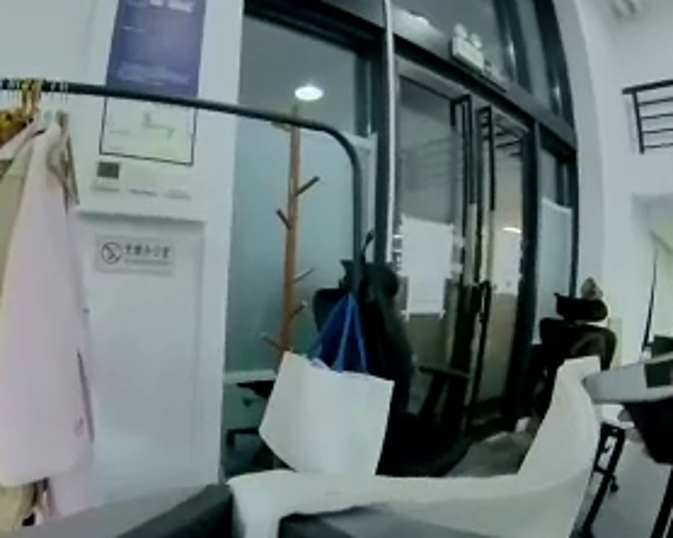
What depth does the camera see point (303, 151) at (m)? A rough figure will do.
Along the camera's viewing axis, point (303, 151) is 1.8 metres out.

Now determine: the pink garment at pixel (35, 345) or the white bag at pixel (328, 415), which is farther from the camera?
Comparing the white bag at pixel (328, 415) and the pink garment at pixel (35, 345), the more distant object is the white bag.

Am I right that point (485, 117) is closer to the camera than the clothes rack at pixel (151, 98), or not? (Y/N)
N

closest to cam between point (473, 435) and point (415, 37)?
Between point (473, 435) and point (415, 37), the lens is nearest to point (415, 37).

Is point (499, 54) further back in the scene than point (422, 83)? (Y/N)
Y

